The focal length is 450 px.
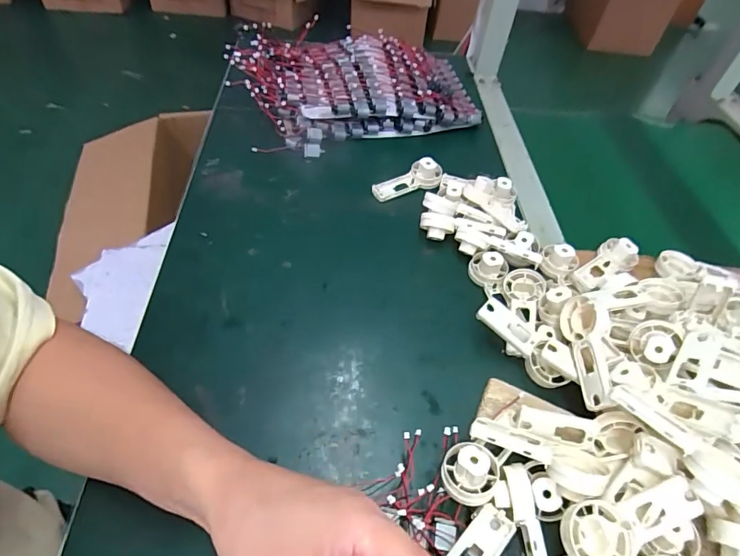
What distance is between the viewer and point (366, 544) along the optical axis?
0.213m

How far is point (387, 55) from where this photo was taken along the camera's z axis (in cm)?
66.3

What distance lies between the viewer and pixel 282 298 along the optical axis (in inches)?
17.10

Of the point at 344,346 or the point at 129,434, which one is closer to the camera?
the point at 129,434

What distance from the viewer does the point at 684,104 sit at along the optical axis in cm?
87.2

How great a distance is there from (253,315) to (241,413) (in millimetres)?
91

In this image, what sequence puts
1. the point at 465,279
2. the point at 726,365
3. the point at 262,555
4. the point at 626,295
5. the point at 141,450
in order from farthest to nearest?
the point at 465,279, the point at 626,295, the point at 726,365, the point at 141,450, the point at 262,555

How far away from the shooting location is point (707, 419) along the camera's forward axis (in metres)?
0.299

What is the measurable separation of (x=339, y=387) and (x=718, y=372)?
12.25 inches

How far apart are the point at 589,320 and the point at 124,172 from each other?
4.119 feet

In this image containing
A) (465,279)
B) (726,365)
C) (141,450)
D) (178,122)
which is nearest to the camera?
(141,450)

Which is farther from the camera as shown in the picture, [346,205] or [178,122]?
[178,122]

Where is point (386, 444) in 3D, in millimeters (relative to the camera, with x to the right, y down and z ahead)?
(13, 132, 357)

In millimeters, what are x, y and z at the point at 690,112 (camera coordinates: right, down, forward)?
(633, -326, 867)

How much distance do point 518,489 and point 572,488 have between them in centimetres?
3.9

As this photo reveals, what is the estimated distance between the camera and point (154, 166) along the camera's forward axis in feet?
4.105

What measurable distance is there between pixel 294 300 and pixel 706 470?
0.338 meters

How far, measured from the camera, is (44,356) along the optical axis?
30.7cm

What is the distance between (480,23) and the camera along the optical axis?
0.747 meters

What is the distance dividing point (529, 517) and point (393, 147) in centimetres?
46.8

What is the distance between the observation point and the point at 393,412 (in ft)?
1.230

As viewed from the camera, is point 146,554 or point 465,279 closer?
point 146,554

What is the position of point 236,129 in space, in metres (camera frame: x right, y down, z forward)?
(-0.179, -0.199, 0.603)
